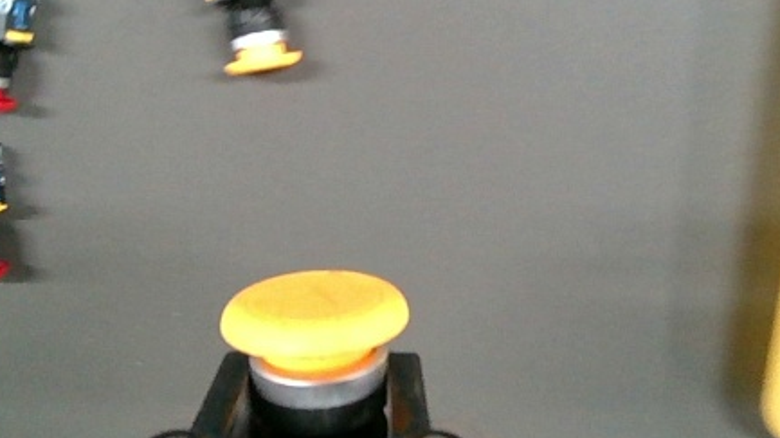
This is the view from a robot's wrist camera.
Distance of the yellow-orange cap @ (317, 321) from the lens? Answer: Approx. 13.2 cm.
Quick one: is the yellow-orange cap @ (317, 321) under 5 cm wide? Answer: Yep.
